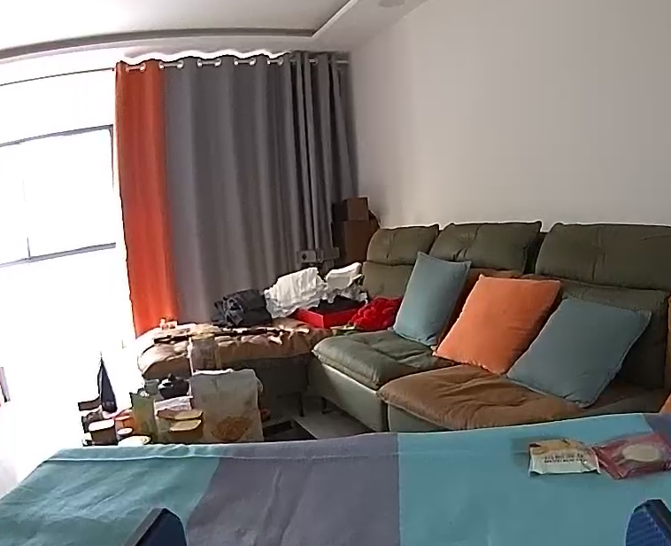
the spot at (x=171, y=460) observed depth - 0.49 m
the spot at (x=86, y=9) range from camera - 3.27 m
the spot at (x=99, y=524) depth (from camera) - 0.37 m
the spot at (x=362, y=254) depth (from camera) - 4.76 m
